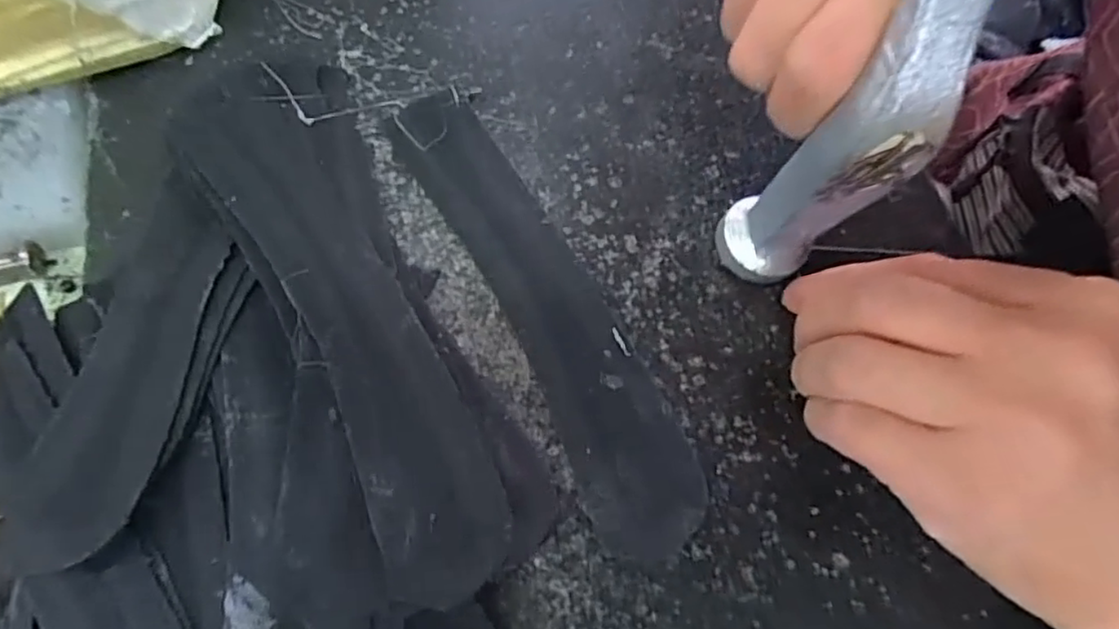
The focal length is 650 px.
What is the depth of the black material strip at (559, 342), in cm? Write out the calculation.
Endpoints: (430, 94), (675, 554)
Actual size ≈ 17.2 cm
Apparent size = √((675 − 430)² + (554 − 94)²) = 521 px
Distance = focal length × actual size ÷ apparent size = 650 × 17.2 ÷ 521 = 21.5 cm
